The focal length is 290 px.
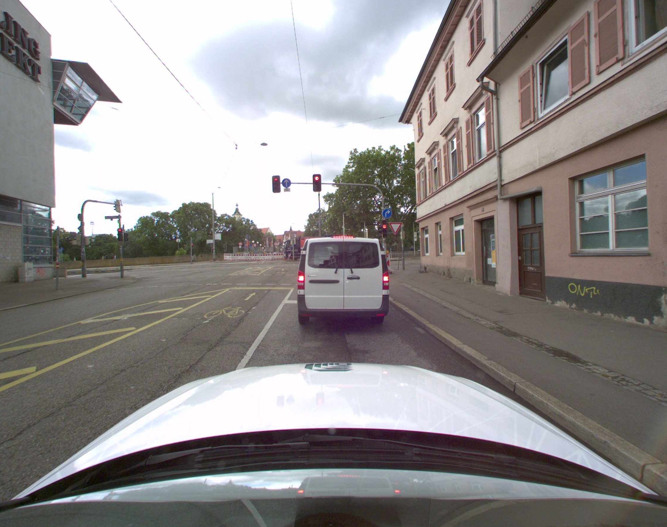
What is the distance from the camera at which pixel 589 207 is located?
668cm

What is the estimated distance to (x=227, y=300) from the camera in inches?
358

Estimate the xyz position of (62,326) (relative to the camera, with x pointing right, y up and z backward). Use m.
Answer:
(-5.93, -1.35, -6.09)

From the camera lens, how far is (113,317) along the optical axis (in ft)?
22.5

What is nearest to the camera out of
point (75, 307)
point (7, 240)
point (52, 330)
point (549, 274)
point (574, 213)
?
point (52, 330)

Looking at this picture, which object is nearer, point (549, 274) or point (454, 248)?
point (549, 274)

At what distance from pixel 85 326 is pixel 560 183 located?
1153cm

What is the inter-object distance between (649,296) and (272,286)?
10993 millimetres

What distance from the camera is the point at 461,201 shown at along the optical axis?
12.5 m

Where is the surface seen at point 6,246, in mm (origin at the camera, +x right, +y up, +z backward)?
(-18123, 907, -15209)

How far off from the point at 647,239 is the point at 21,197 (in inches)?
976

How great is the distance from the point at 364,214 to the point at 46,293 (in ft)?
116

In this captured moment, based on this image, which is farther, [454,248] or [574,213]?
[454,248]

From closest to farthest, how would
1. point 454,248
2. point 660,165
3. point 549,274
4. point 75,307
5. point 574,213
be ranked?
point 660,165, point 574,213, point 549,274, point 75,307, point 454,248

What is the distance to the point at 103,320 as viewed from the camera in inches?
257

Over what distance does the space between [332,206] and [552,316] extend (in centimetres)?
3877

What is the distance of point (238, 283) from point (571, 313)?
39.3ft

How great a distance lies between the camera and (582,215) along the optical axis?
270 inches

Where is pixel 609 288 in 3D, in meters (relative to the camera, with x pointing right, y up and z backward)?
(5.69, -0.50, -6.13)

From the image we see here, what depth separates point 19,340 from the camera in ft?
17.0

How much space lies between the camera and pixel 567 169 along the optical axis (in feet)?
22.9

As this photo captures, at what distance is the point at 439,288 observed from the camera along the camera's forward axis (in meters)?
11.2

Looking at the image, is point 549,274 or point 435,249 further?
point 435,249
